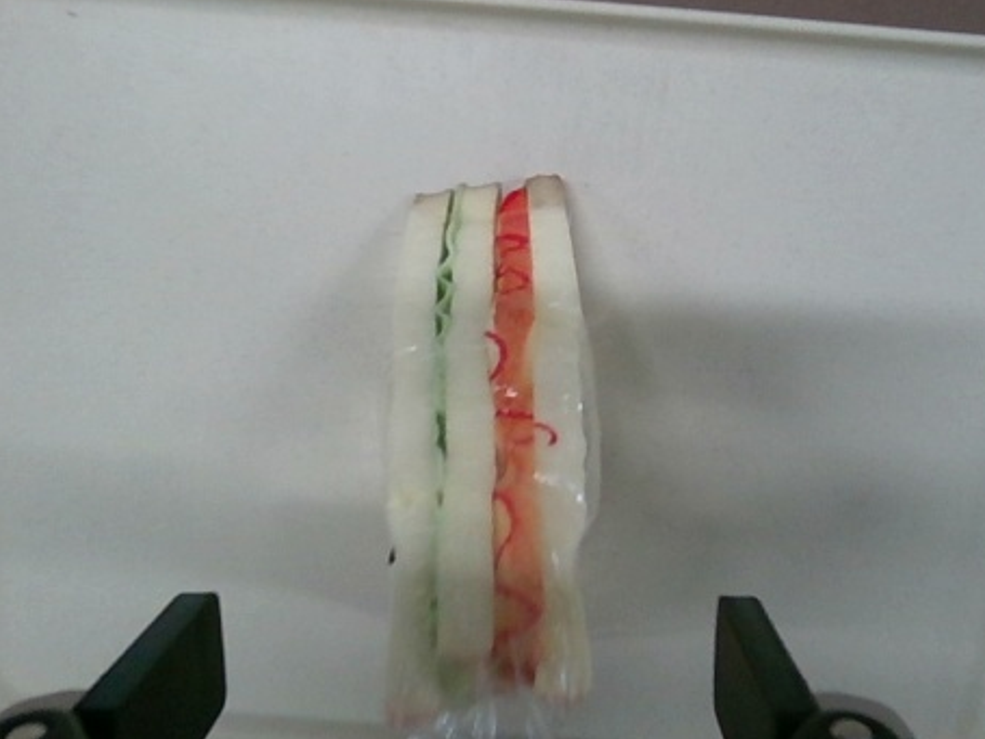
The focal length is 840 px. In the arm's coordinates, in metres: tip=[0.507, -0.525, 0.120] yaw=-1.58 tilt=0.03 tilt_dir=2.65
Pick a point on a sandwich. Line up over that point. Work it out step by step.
Sandwich: pixel (488, 458)
Spot straight below the gripper: (485, 547)
Error right in the picture ~ 0.000 m
Error up in the picture ~ 0.016 m
Picture right, in the arm's axes = (cos(yaw), sin(yaw)) = (cos(-1.58), sin(-1.58)) = (-0.009, -1.000)
Picture up, in the arm's axes = (-sin(yaw), cos(yaw)) = (1.000, -0.009)
Move = error right * picture right + error up * picture up = 0.000 * (-0.009, -1.000) + 0.016 * (1.000, -0.009) = (0.016, 0.000) m
Goal = tip + move = (0.507, -0.525) + (0.016, 0.000) = (0.523, -0.525) m
Length of the move = sqrt(0.016**2 + 0.000**2) = 0.016 m
Already lined up (within 0.02 m)? 0.016 < 0.02, so yes
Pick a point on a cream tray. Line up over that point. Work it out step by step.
Cream tray: pixel (880, 349)
Spot straight below the gripper: (485, 547)
Error right in the picture ~ 0.121 m
Error up in the picture ~ 0.026 m
Picture right, in the arm's axes = (cos(yaw), sin(yaw)) = (cos(-1.58), sin(-1.58)) = (-0.009, -1.000)
Picture up, in the arm's axes = (-sin(yaw), cos(yaw)) = (1.000, -0.009)
Move = error right * picture right + error up * picture up = 0.121 * (-0.009, -1.000) + 0.026 * (1.000, -0.009) = (0.025, -0.121) m
Goal = tip + move = (0.507, -0.525) + (0.025, -0.121) = (0.532, -0.646) m
Length of the move = sqrt(0.025**2 + (-0.121)**2) = 0.124 m
Already lined up (within 0.02 m)? 0.124 >= 0.02, so no
